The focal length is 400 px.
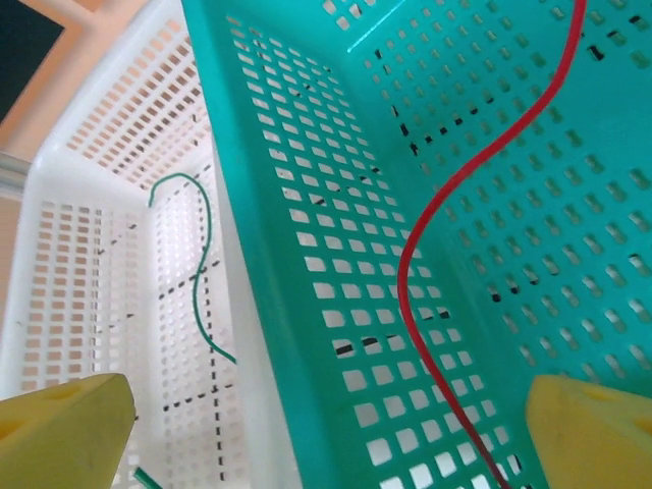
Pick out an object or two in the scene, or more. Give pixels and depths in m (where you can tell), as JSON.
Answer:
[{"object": "green cable", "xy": [209, 226]}, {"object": "teal basket", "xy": [306, 255]}, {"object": "white basket", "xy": [92, 255], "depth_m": 0.376}]

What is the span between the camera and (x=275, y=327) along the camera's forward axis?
12.2cm

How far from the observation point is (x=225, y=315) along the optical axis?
30.1cm

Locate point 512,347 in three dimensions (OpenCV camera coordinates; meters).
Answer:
(0.084, 0.045, 0.178)

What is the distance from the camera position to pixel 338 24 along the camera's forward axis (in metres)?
0.262

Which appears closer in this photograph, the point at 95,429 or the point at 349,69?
the point at 95,429

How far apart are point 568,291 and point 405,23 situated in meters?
0.189

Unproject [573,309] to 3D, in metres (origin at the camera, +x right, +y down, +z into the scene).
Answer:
(0.104, 0.026, 0.167)

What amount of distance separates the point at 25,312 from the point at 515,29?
391 mm

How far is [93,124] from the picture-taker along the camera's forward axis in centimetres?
34.1

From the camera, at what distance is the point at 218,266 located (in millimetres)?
319

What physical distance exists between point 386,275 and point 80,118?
0.306 metres

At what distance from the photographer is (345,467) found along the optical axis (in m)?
0.110

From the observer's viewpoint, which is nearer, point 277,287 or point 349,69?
point 277,287

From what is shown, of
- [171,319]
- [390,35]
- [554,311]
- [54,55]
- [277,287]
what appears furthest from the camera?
[54,55]

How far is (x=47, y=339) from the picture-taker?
1.055ft

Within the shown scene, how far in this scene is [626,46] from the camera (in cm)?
17.7

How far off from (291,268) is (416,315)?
0.215ft
